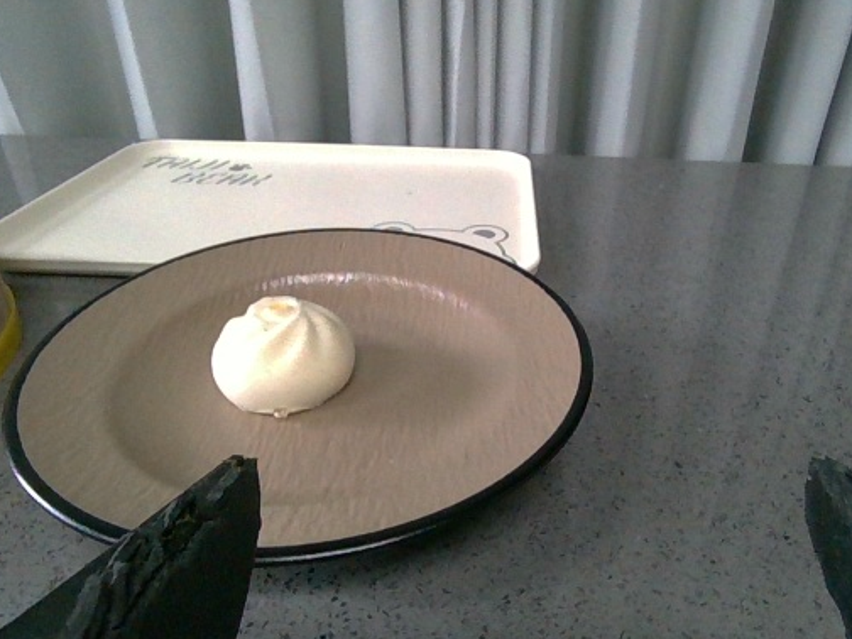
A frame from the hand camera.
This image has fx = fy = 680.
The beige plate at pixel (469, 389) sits 0.190m from the gripper's fingertips.
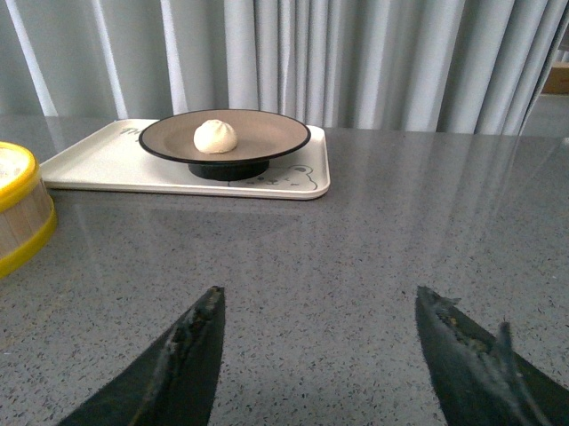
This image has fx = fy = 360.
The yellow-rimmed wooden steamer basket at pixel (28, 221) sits 0.321m from the gripper's fingertips.
